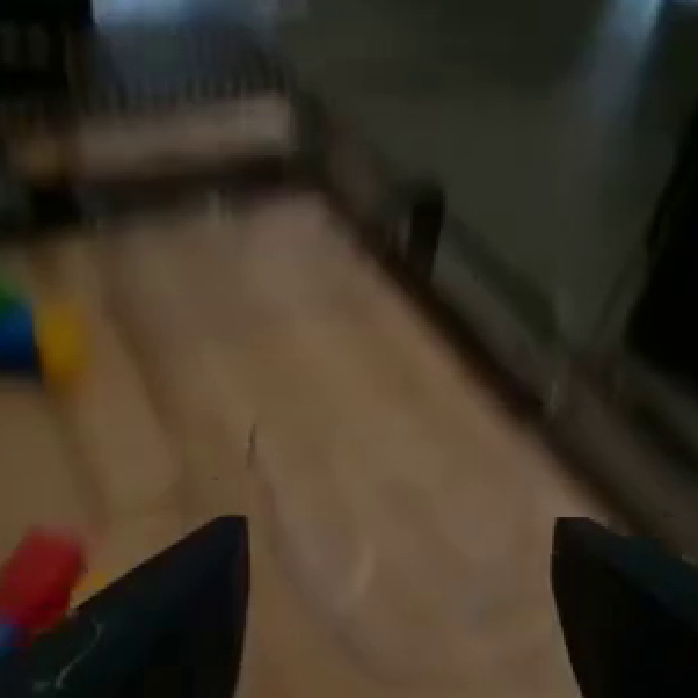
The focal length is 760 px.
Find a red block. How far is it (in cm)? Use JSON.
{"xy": [38, 578], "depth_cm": 40.0}
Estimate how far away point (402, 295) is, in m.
0.664
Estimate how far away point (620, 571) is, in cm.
8.5
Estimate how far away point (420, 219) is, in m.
0.720
